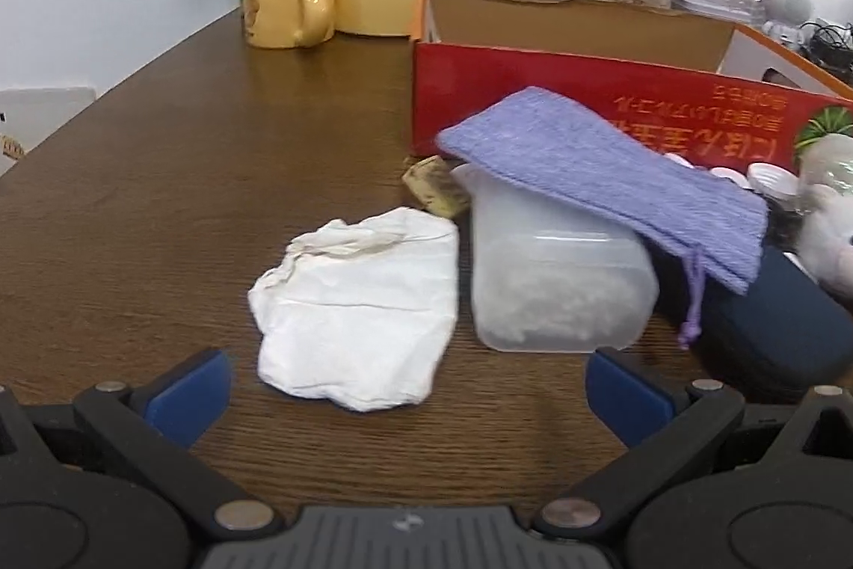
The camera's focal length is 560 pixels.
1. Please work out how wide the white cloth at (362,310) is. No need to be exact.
Close to 8 cm.
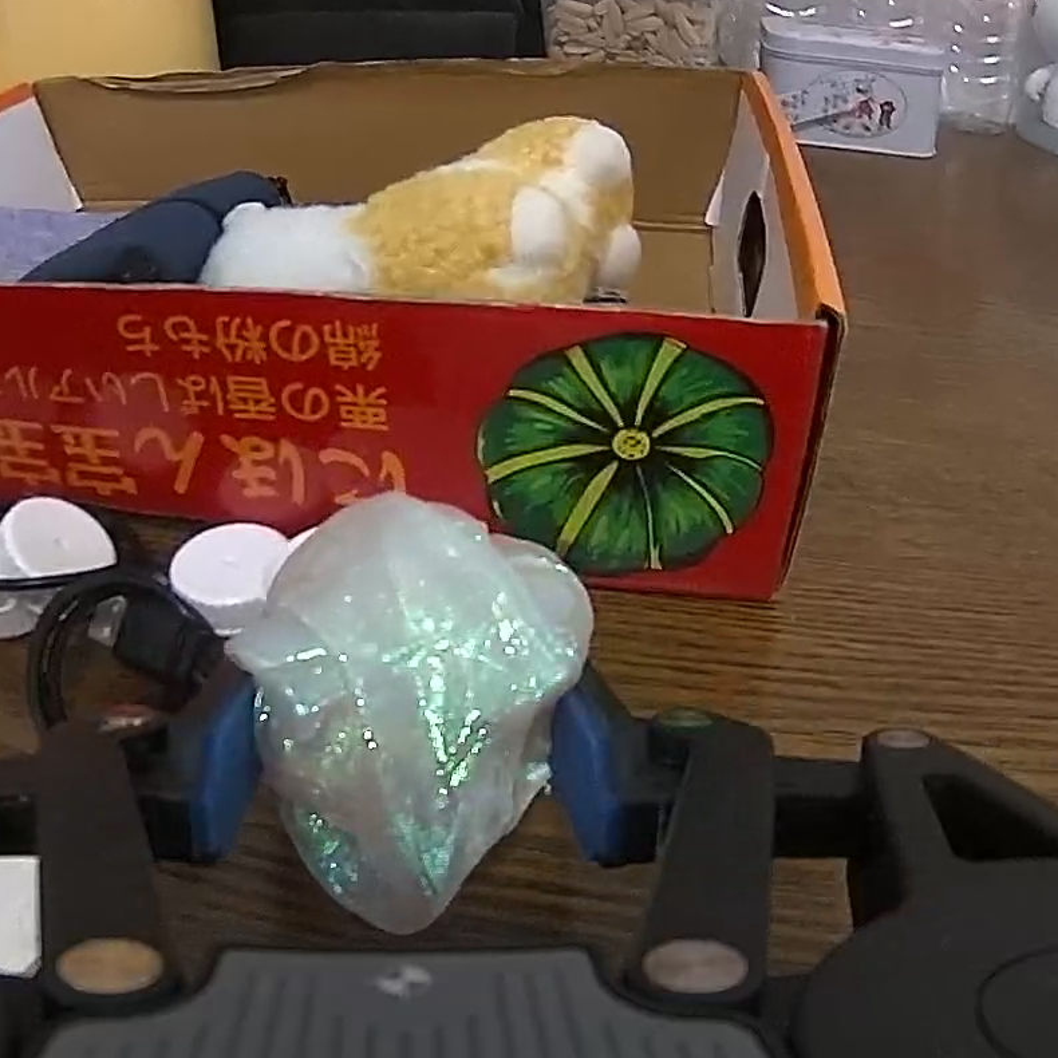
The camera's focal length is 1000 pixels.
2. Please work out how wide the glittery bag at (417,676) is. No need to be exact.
Close to 4 cm.
